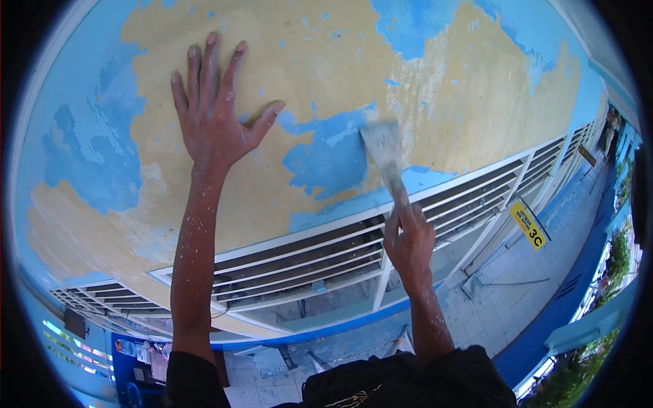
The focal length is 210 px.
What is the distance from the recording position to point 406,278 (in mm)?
316

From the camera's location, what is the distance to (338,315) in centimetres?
163.8

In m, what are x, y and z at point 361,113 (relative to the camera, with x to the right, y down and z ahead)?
(0.050, -0.130, 0.302)

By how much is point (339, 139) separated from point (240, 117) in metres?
0.16

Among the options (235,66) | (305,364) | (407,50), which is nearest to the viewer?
(235,66)

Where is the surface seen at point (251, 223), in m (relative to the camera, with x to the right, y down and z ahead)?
(-0.160, 0.054, 0.412)

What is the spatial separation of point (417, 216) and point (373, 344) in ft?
9.97

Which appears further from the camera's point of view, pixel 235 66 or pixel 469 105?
pixel 469 105

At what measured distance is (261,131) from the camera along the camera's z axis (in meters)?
0.26

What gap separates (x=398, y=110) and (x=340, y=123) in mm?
104

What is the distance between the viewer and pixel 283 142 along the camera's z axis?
306mm

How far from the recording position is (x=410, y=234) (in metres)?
0.29

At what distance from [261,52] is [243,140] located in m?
0.12

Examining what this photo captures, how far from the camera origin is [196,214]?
0.24 metres

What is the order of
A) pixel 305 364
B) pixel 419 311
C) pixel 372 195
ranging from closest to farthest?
pixel 419 311 → pixel 372 195 → pixel 305 364

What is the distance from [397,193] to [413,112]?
147 mm

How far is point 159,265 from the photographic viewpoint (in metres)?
0.43

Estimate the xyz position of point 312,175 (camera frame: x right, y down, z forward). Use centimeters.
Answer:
(-2.9, -4.0, 36.7)

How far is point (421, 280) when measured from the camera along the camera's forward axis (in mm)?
306

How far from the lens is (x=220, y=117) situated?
210mm

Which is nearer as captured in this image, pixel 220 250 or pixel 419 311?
pixel 419 311

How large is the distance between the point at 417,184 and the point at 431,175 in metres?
0.04
